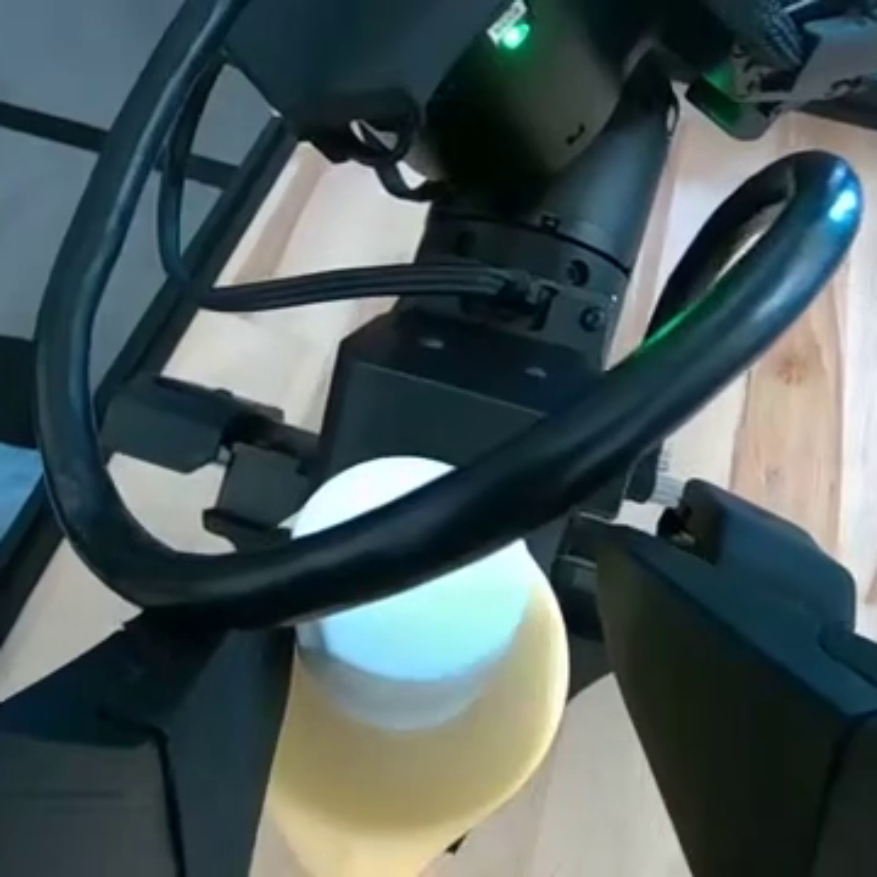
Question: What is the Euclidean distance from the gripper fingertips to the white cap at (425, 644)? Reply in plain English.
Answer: I estimate 2.2 cm.

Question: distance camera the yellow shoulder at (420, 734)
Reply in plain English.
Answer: 10.1 cm, roughly.

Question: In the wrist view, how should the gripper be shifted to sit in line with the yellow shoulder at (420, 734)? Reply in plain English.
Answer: 0.7 cm left and 1.5 cm down to line up with the yellow shoulder at (420, 734).

